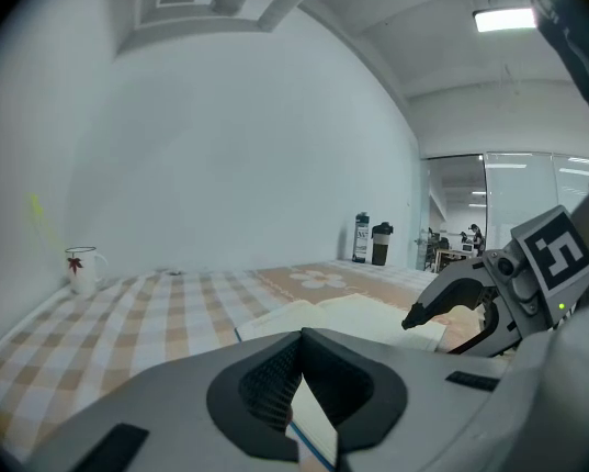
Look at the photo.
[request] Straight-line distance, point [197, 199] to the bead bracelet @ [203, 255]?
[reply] No bead bracelet visible
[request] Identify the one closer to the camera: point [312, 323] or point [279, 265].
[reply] Point [312, 323]
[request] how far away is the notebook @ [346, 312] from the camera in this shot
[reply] 0.281 meters
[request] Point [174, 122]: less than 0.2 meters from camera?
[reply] No
